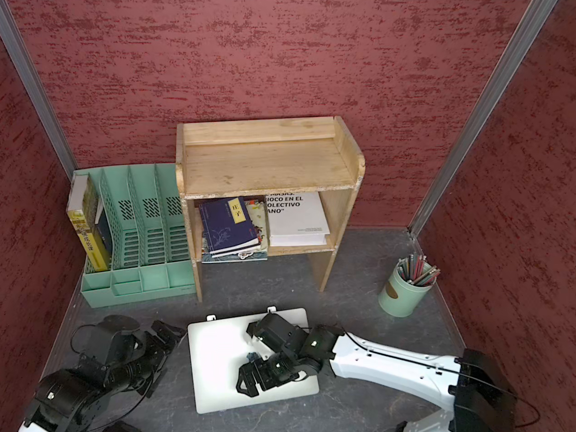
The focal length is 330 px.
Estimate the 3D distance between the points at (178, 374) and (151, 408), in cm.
10.2
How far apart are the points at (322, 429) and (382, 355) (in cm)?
39.8
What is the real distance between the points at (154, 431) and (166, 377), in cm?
13.1
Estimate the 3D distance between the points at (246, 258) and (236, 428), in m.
0.418
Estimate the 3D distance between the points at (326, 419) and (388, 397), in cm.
17.8
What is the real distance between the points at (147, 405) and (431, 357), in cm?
66.6
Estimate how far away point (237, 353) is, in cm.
86.8
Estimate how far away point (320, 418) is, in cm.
81.9
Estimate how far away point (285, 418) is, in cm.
81.8
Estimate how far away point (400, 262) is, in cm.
93.2
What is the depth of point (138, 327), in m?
0.519
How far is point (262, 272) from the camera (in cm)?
110.7
